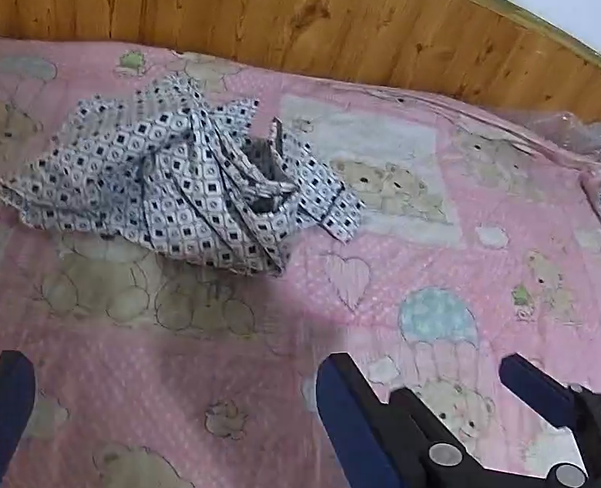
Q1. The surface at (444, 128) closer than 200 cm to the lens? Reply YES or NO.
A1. YES

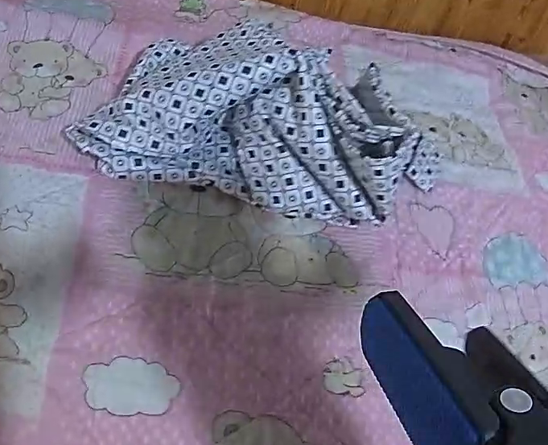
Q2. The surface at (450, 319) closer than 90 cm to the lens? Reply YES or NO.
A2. YES

